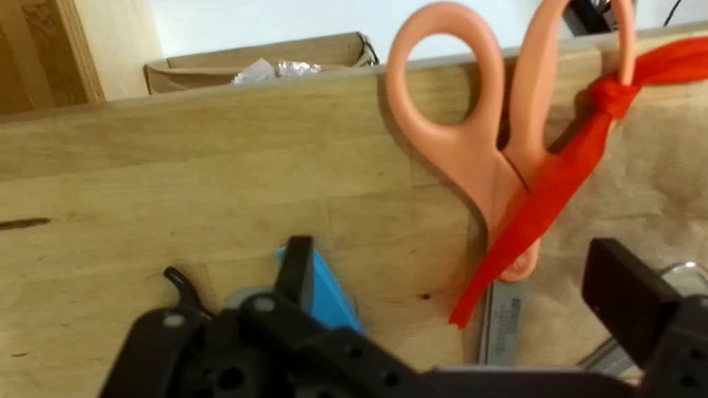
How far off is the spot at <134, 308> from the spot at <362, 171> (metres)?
0.120
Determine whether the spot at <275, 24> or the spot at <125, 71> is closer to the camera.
spot at <125, 71>
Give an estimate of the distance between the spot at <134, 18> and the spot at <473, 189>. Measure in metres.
0.260
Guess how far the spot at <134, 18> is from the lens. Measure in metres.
0.331
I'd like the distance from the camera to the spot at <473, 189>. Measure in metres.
0.194
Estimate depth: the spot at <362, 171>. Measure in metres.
0.197
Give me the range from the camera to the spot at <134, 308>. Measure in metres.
0.224
